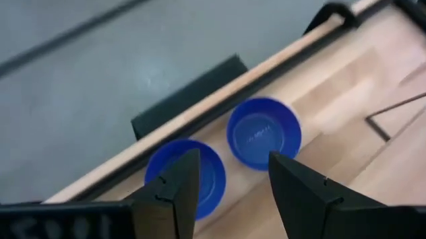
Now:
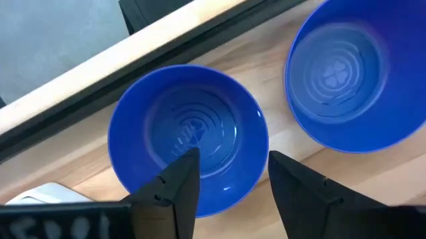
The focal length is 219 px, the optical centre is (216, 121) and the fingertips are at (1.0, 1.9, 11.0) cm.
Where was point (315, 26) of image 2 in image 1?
[240, 116]
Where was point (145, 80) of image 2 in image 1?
[162, 149]
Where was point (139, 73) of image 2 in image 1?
[158, 147]
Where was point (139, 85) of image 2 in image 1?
[159, 151]
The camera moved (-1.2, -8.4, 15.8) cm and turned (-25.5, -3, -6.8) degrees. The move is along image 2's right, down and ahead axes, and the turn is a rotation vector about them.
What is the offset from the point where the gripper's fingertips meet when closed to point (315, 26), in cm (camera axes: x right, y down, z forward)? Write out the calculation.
Same point in image 1: (240, 116)
Lens distortion: small
Corrected for the turn = (240, 116) rotated by (25.5, 3, 6.8) degrees = (262, 14)
Disparity in x = 262 - 315 = -53 px
Pixels from centre = 262 - 216 = 46 px
Depth = (focal length * move right - pixels from centre * move ahead) / disparity = (219 * (-1.2) - 46 * 15.8) / (-53) = (-262.8 - 726.8) / (-53) = -989.6 / (-53) = 18.7 cm
Right of the camera = (x - centre x) * depth / focal length = (315 - 216) * 18.7 / 219 = 8.5 cm
Down from the camera = (y - centre y) * depth / focal length = (26 - 121) * 18.7 / 219 = -8.1 cm
From the fingertips = (right, down, depth) - fingertips = (8.5, -8.1, 18.7) - (1.0, 1.9, 11.0) = (7.5, -10.0, 7.7) cm
Would the fingertips close on that exact spot? no
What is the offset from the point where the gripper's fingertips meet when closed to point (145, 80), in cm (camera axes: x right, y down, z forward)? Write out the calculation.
Same point in image 1: (162, 149)
Lens distortion: small
Corrected for the turn = (162, 149) rotated by (25.5, 3, 6.8) degrees = (175, 43)
Disparity in y = 43 - 80 = -37 px
Pixels from centre = 43 - 121 = -78 px
Depth = (focal length * move down - pixels from centre * move ahead) / disparity = (219 * (-8.4) - (-78) * 15.8) / (-37) = (-1839.6 - (-1232.4)) / (-37) = -607.2 / (-37) = 16.4 cm
Right of the camera = (x - centre x) * depth / focal length = (145 - 216) * 16.4 / 219 = -5.3 cm
Down from the camera = (y - centre y) * depth / focal length = (80 - 121) * 16.4 / 219 = -3.1 cm
From the fingertips = (right, down, depth) - fingertips = (-5.3, -3.1, 16.4) - (1.0, 1.9, 11.0) = (-6.3, -5.0, 5.4) cm
Would the fingertips close on that exact spot? no
